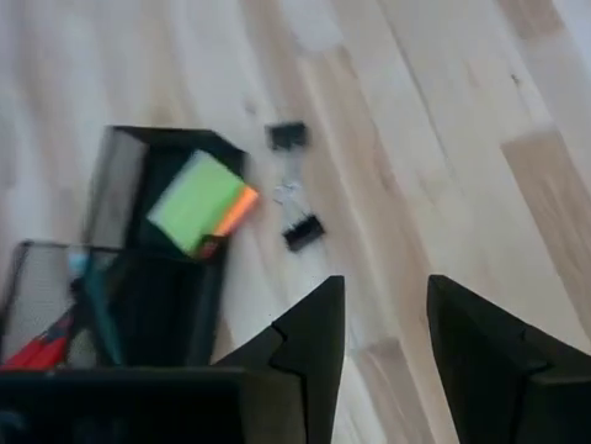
1. how much further forward from the gripper tips to the teal pen located at (92, 296)
A. 261 mm
B. 138 mm
C. 931 mm
D. 493 mm
B
2. Left or right: where is the teal pen located at (92, 296) relative to the jaws?
A. right
B. left
B
